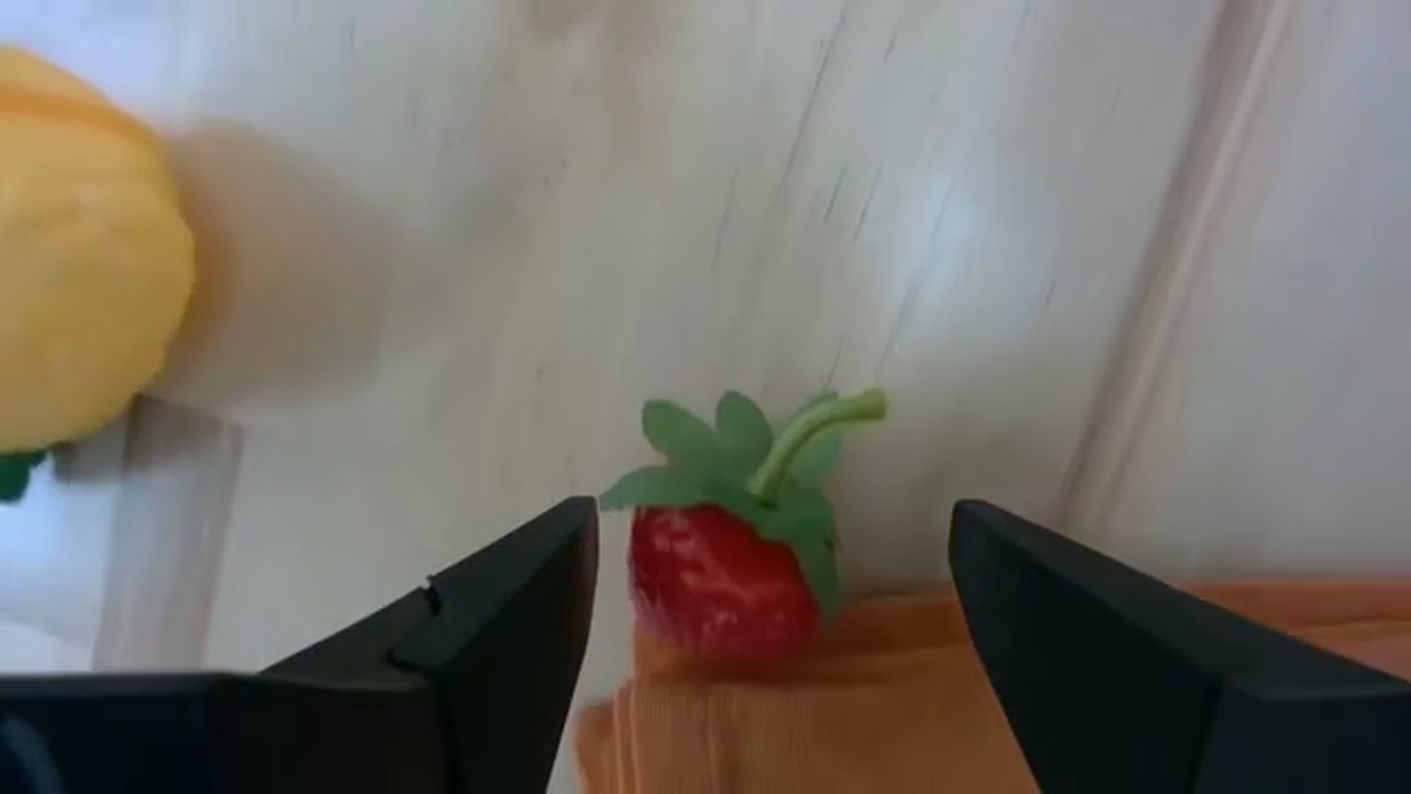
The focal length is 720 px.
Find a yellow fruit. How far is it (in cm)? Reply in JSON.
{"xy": [95, 234], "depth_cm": 9.6}
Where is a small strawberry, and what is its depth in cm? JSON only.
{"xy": [733, 565], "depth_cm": 9.7}
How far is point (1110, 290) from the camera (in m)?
0.114
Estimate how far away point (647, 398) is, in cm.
12.4
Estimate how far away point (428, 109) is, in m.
0.119
